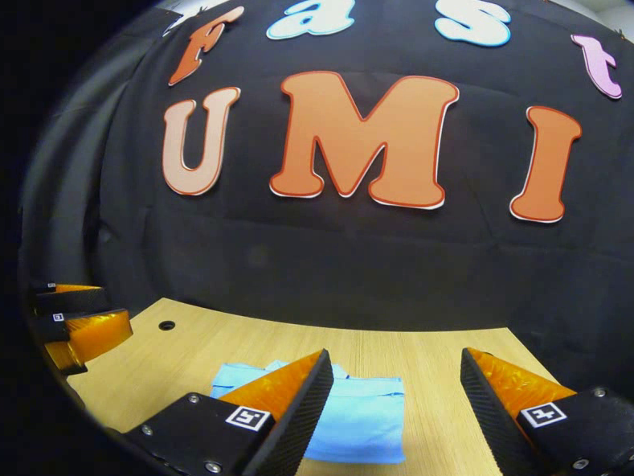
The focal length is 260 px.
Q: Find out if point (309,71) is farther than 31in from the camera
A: nope
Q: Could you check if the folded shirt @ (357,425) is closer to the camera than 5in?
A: nope
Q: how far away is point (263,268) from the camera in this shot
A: roughly 23.9in
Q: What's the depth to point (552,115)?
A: roughly 12.7in
